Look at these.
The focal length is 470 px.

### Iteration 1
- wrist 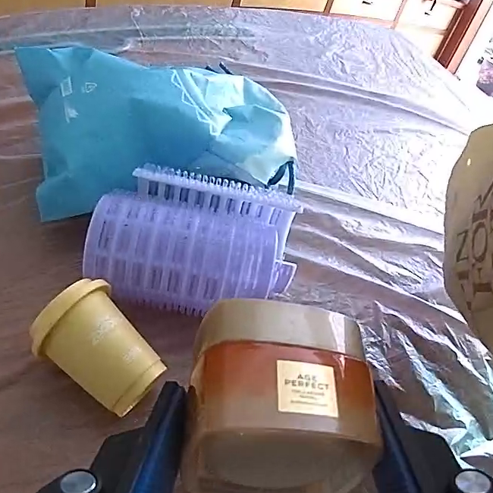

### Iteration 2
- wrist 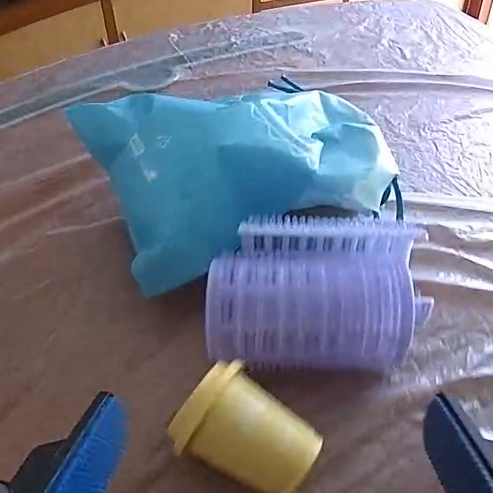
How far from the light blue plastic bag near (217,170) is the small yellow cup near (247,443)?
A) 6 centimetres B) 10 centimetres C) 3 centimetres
B)
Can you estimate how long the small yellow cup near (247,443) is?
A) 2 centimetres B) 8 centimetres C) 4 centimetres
C)
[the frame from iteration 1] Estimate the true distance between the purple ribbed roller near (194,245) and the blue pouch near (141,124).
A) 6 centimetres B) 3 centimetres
A)
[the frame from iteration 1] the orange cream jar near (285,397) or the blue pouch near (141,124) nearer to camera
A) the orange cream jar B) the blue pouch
A)
